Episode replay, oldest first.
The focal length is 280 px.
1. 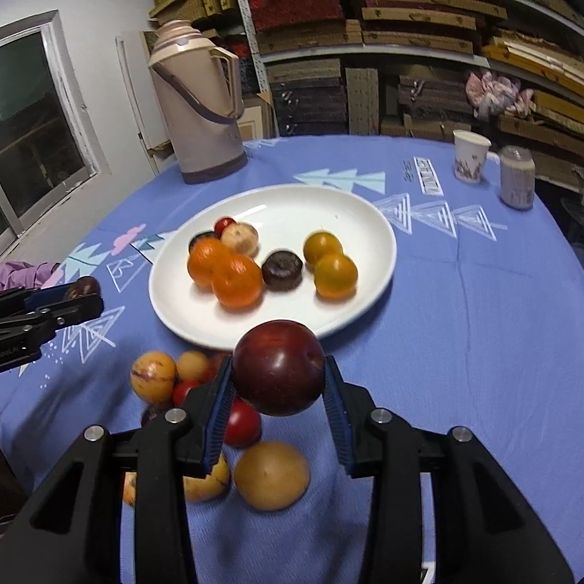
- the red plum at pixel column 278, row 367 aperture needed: 3.5 cm
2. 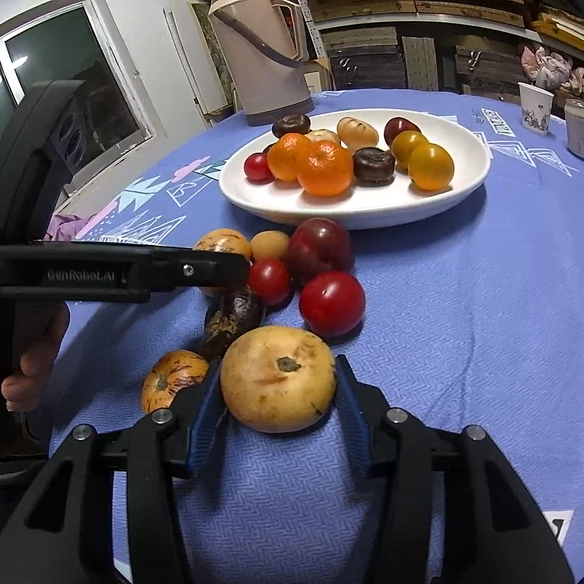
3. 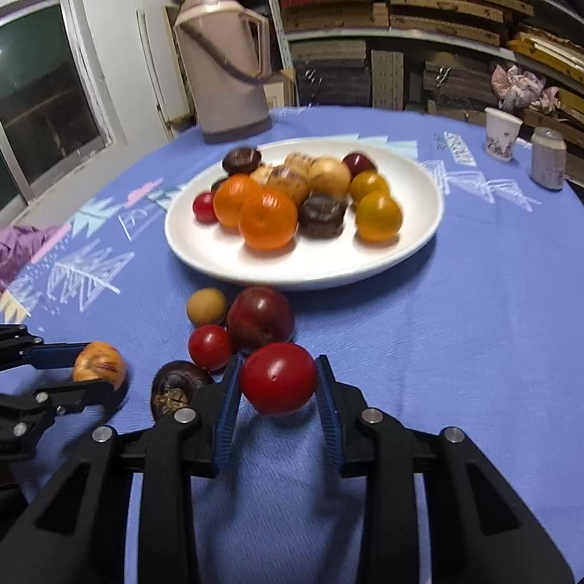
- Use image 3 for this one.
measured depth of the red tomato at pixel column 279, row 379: 10.4 cm
